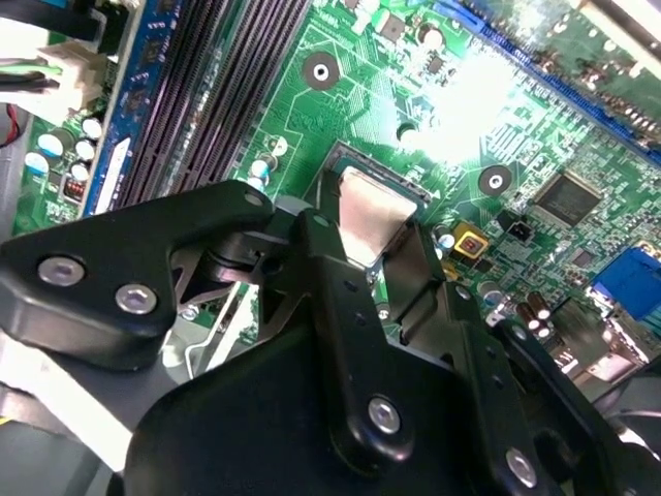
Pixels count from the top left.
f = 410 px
Operator: Estimate, in the real 3D scene, the distance from the cpu at (371,212) to the point at (304,55). Report lengths in centimeters. Return JSON.
Robot: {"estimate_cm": 5.9}
Operator: Give the depth of the point at (446,31) relative to the camera. Report lengths in centimeters. Return JSON.
Robot: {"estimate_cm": 12.7}
Operator: Is the distance from the camera to the cpu at (371,212) greater than the distance to the point at (304,55)? Return JSON.
Robot: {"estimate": true}
Operator: Next: the point at (420,192) or the point at (340,72), which is closer to the camera? Return JSON.
Robot: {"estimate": "point at (340,72)"}
Operator: How far apart are the point at (446,31) and the point at (102,415) in real space, point to point in centimeters? Return JSON.
Robot: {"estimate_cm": 13.4}
Operator: Depth of the point at (422,395) from the viewer in centimeters? Return JSON.
Robot: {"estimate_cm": 8.2}
Operator: How far away does the point at (226,344) sit from the point where this was shot in centimeters? Return JSON.
Robot: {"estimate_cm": 16.8}
Operator: The point at (102,415) is how far from the camera in centimeters? Return JSON.
Robot: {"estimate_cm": 6.0}
